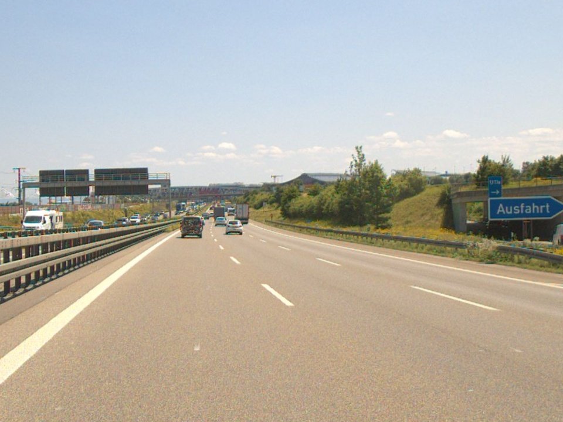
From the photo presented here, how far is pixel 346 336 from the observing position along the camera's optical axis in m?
12.7

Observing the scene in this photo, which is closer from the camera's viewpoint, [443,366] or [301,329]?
[443,366]

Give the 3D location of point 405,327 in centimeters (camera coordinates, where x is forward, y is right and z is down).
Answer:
(1398, 179, 162)

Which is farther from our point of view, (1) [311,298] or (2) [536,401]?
(1) [311,298]

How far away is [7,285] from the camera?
19.1m

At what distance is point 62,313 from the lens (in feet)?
50.0

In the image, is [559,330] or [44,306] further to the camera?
[44,306]

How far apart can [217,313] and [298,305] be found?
91.3 inches

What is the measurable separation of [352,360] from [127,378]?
2.78 metres

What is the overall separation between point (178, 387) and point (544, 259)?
29038mm

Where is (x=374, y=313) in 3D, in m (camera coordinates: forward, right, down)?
(16.21, 1.56, 1.65)

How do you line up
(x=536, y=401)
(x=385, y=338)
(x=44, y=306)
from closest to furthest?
1. (x=536, y=401)
2. (x=385, y=338)
3. (x=44, y=306)

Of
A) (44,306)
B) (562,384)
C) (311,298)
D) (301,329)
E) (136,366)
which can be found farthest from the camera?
(311,298)

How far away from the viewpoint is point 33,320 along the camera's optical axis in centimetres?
1402

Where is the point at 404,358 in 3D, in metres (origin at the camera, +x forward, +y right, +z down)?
(10.84, 1.38, 1.59)

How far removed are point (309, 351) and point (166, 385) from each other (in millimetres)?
2888

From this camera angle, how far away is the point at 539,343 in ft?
40.7

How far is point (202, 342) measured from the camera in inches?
471

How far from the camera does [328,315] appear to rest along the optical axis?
51.1ft

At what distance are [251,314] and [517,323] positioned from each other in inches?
164

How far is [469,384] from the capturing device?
919 centimetres

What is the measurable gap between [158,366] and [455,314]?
304 inches

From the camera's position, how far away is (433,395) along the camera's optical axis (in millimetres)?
8578
